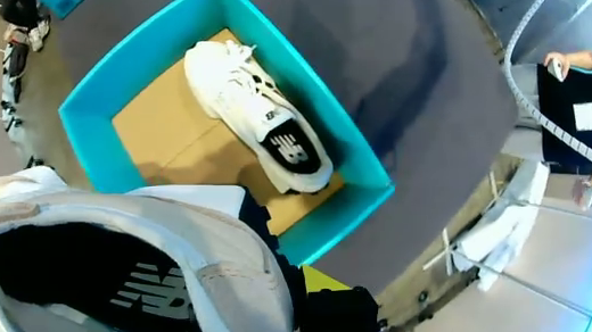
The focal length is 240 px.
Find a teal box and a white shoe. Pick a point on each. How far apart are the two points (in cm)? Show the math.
Teal box: at (215, 6), depth ≈ 29.6 cm
White shoe: at (233, 89), depth ≈ 29.1 cm
Difference across the image ≈ 15.6 cm
Depth difference = 29.6 - 29.1 = 0.5 cm
Total distance = √(difference across the image² + depth difference²) = √(15.6² + 0.5²) = 15.6 cm
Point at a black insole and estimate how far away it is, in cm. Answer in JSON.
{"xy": [287, 142], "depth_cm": 35.1}
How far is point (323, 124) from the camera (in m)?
0.328
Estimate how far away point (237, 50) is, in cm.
30.4
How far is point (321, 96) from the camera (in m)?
0.272
